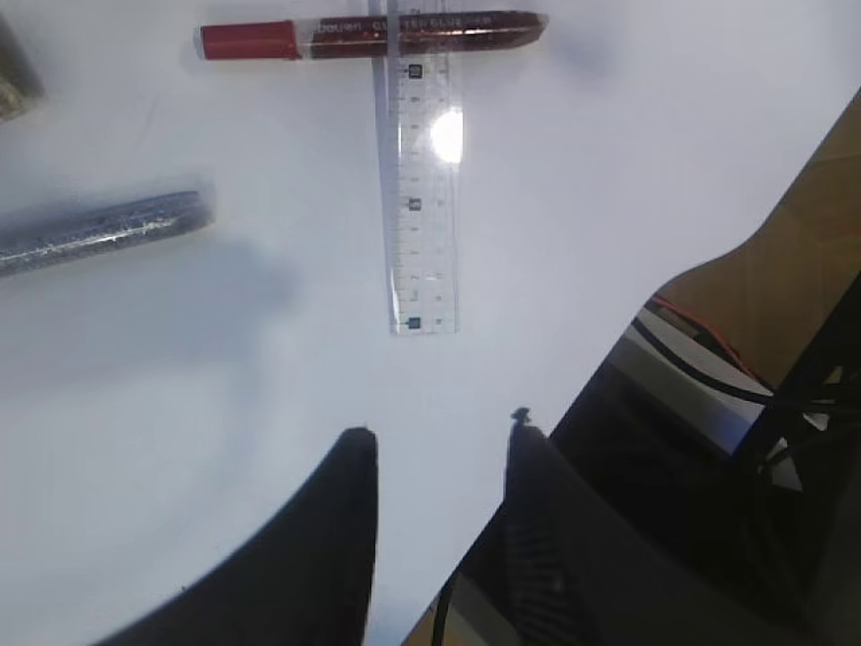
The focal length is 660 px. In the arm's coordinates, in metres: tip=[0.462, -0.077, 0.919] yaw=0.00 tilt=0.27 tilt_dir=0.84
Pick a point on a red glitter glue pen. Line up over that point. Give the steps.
Red glitter glue pen: pixel (359, 37)
Spot straight below the gripper: (368, 314)
Gap right in the image: about -0.004 m
Gap up in the image: about 0.106 m
Image right, in the arm's axes = (cos(yaw), sin(yaw)) = (cos(0.00), sin(0.00)) = (1.000, 0.000)
Image up, in the arm's axes = (-sin(yaw), cos(yaw)) = (0.000, 1.000)
Move = gap right * image right + gap up * image up = -0.004 * (1.000, 0.000) + 0.106 * (0.000, 1.000) = (-0.004, 0.106) m
Target = tip + move = (0.462, -0.077) + (-0.004, 0.106) = (0.458, 0.029) m
Distance to move = sqrt((-0.004)^2 + 0.106^2) = 0.106 m
Lined up already (within 0.02 m)? 0.106 >= 0.02, so no
